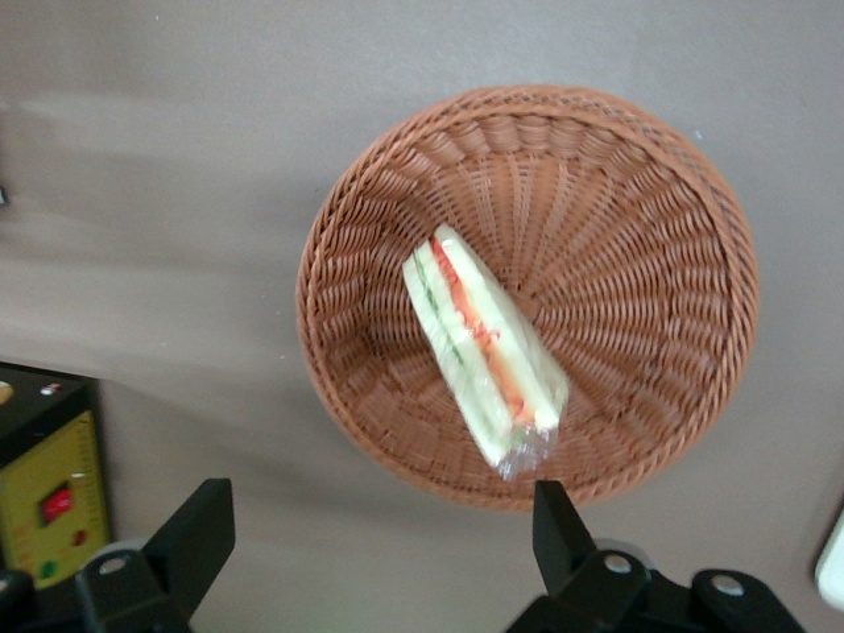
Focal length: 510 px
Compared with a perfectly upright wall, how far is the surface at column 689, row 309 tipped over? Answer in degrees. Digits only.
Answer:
25
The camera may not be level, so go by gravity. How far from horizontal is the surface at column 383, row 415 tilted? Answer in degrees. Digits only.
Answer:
57
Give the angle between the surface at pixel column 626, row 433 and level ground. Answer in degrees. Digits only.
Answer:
60
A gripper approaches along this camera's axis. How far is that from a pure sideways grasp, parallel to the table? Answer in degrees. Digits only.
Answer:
69
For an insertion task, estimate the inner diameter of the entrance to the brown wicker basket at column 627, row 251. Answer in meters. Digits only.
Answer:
0.272
